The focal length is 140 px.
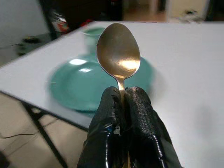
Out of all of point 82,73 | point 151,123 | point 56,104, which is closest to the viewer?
point 151,123

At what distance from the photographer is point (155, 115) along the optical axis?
6.8 centimetres

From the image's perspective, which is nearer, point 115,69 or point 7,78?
point 115,69

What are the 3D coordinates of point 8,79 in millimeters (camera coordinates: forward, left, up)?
(397, 288, 9)

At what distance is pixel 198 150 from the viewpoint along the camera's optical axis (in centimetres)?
18.9

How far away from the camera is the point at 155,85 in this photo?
0.303 m

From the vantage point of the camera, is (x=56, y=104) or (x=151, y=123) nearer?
(x=151, y=123)

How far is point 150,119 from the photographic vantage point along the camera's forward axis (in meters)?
0.063

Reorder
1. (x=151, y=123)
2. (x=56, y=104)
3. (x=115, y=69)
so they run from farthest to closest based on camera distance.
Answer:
(x=56, y=104)
(x=115, y=69)
(x=151, y=123)

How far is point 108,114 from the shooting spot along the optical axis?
0.214 feet

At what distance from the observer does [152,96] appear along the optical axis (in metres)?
0.278

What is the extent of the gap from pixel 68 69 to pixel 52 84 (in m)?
0.065

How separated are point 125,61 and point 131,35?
0.027 meters

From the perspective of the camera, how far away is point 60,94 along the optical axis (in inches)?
10.90

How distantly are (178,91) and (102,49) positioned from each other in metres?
0.214

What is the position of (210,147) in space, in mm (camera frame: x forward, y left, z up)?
(190, -133, -86)

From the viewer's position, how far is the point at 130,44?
13.6 cm

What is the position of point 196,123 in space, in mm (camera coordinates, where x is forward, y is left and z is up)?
(221, -132, -63)

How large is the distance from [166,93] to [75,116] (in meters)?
0.180

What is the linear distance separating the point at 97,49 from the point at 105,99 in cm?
6.5

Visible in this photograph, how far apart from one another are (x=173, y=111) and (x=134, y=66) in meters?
0.155

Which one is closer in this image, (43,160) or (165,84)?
(165,84)

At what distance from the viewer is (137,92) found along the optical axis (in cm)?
8.7
